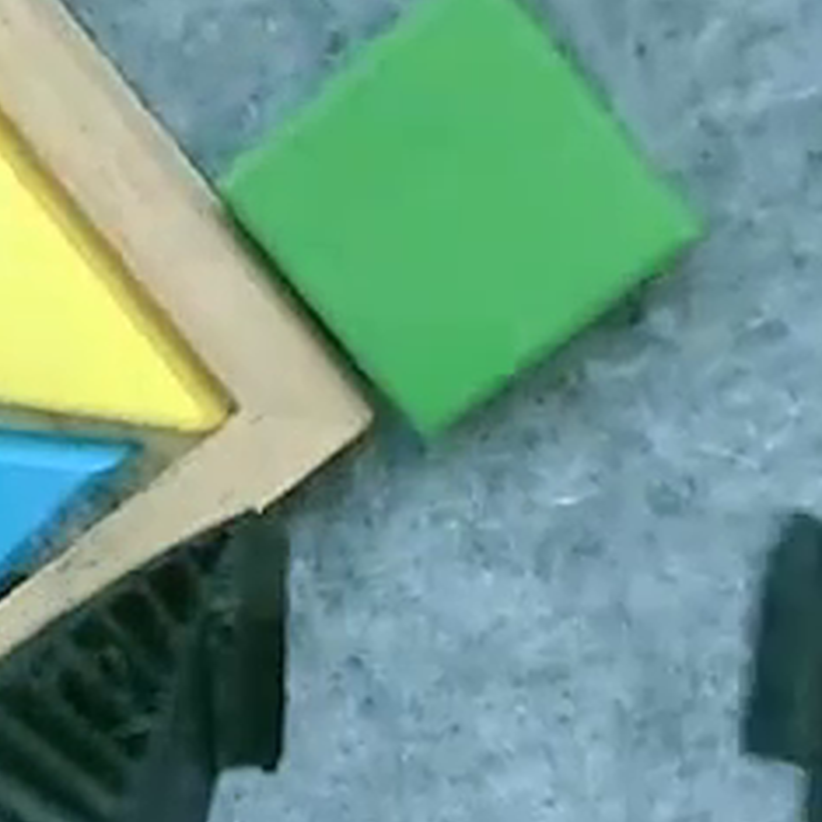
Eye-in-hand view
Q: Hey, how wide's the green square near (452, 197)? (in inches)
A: 1.4 inches.
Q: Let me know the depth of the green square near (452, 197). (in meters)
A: 0.158 meters.
